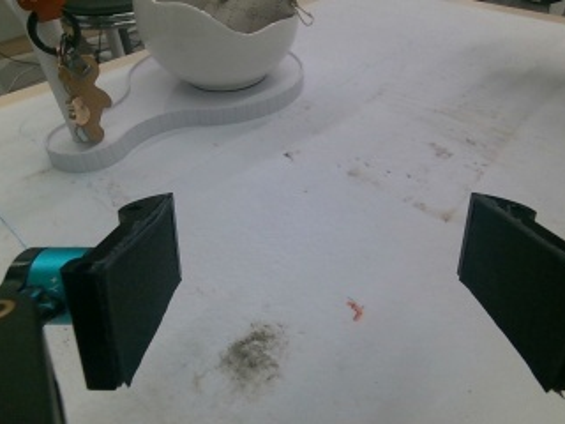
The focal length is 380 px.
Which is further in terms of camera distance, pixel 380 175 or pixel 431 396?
pixel 380 175

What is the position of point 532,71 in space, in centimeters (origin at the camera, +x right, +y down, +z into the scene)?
(27.2, -15.3, 41.2)

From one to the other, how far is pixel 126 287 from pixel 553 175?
0.995 feet

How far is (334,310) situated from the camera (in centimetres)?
19.1

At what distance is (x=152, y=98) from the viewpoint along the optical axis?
33.3 cm

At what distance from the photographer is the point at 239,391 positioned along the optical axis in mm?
162

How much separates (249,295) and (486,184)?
184 millimetres

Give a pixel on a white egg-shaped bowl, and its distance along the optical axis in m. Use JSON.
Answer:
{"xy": [221, 41], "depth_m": 0.287}

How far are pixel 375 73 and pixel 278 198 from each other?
0.228 meters

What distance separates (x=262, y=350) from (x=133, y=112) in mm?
230

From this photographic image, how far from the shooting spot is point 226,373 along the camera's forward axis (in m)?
0.168

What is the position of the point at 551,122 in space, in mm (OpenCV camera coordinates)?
(235, -78, 330)

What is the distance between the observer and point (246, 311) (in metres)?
0.190

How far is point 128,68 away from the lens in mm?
383

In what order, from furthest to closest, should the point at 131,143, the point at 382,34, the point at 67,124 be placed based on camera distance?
the point at 382,34 → the point at 131,143 → the point at 67,124

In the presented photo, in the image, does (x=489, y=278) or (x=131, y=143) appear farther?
(x=131, y=143)

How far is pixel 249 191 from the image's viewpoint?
259 mm

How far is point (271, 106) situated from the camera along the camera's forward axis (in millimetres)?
336
